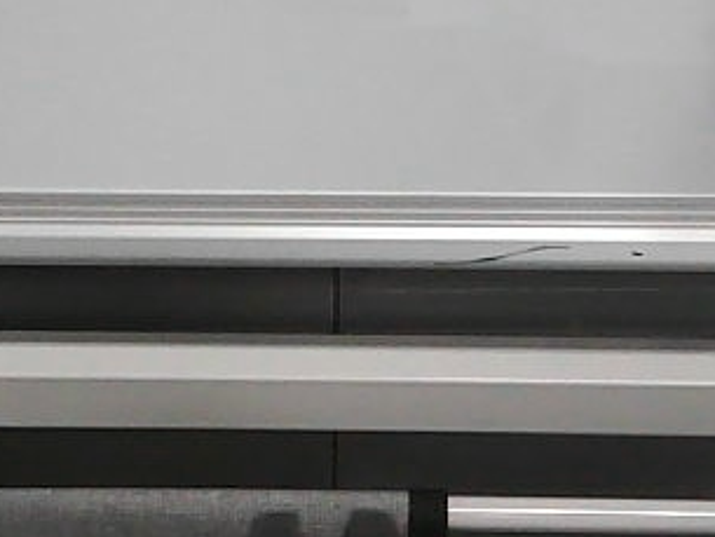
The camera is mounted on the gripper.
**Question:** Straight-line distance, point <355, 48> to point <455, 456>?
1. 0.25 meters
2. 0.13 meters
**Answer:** 2

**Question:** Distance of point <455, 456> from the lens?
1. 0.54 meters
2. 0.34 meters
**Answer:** 2

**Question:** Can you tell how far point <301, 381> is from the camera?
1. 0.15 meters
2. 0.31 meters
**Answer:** 2

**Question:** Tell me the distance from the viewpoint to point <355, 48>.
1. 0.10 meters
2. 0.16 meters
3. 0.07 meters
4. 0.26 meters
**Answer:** 4

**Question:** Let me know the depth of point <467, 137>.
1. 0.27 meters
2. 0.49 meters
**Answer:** 1

